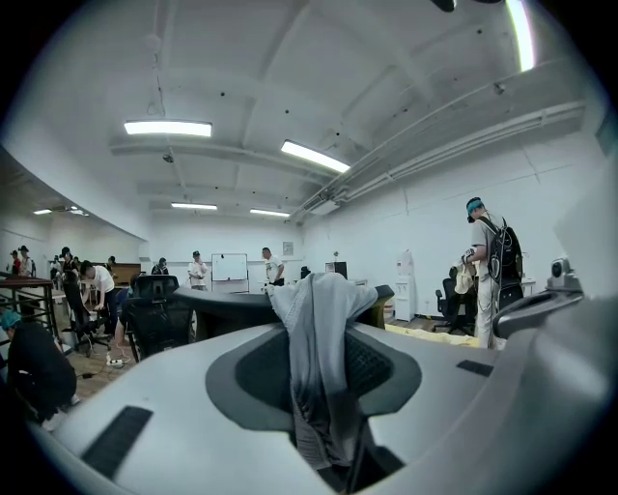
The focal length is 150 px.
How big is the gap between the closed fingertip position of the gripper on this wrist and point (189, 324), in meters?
1.360

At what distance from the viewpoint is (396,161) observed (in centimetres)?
258.6

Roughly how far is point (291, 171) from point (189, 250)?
12.686 ft

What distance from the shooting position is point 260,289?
5010 mm

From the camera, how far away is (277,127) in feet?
7.395

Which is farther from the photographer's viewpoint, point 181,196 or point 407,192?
point 181,196

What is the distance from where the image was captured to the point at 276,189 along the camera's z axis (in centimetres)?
409.0

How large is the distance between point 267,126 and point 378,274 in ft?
13.015

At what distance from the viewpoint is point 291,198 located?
4.723 meters

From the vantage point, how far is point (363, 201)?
370.1cm

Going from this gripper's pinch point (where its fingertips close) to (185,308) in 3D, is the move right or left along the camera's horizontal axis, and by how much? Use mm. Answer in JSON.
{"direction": "left", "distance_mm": 960}

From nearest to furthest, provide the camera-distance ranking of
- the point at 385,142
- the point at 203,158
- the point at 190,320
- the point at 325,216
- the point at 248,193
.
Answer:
1. the point at 190,320
2. the point at 385,142
3. the point at 203,158
4. the point at 248,193
5. the point at 325,216

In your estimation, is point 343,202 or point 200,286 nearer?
point 200,286

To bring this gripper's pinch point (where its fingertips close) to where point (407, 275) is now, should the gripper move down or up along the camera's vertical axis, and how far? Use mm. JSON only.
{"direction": "down", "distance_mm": 500}

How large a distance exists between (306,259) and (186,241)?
4343 millimetres

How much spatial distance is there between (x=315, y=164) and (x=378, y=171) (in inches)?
58.90

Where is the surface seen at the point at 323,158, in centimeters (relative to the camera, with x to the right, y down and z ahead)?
(19.6, -147.1, 215.4)

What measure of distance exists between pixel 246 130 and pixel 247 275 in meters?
4.243

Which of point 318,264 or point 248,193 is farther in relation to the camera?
point 318,264

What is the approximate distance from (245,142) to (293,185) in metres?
1.794

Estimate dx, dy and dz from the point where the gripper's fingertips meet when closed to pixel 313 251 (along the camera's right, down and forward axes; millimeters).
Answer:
(83, 84, 5434)

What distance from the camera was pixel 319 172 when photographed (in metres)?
3.362

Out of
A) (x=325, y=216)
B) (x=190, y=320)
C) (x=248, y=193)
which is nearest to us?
(x=190, y=320)

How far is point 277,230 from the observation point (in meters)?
5.552

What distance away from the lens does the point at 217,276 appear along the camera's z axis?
4267mm

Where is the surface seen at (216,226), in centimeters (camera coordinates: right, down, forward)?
(-313.4, -71.9, 434.8)

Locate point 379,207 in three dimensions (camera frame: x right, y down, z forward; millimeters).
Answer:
(1672, -1007, 3332)
